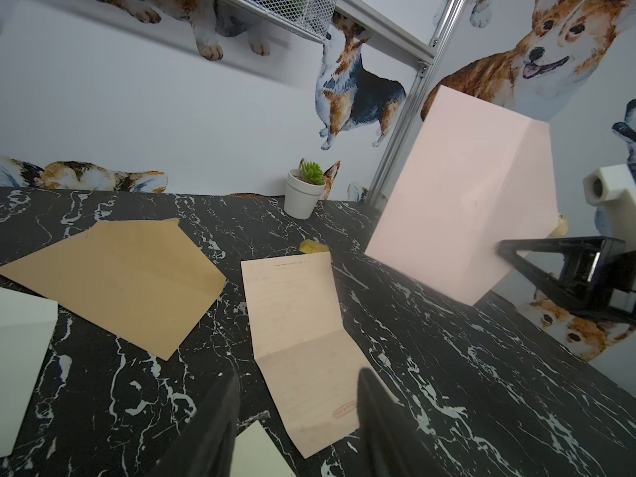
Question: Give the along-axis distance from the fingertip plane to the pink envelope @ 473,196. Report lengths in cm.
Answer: roughly 19.1 cm

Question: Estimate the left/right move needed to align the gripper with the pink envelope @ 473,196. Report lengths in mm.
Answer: right by 174 mm

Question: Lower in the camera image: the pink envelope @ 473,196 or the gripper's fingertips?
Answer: the gripper's fingertips

